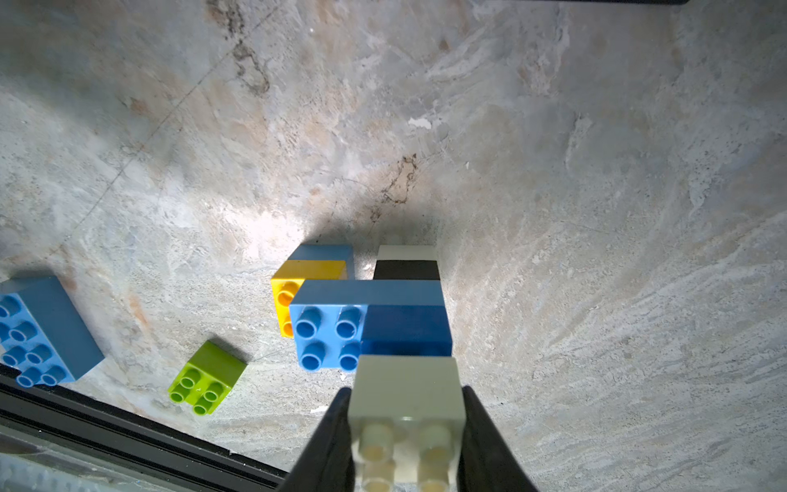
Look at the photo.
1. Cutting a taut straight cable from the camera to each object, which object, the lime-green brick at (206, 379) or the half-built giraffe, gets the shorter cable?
The half-built giraffe
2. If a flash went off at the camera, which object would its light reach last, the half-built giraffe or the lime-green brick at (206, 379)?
The lime-green brick
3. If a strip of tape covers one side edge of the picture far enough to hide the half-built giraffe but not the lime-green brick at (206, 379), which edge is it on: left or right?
Right
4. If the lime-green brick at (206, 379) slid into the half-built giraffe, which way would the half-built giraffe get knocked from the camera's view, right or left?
Right
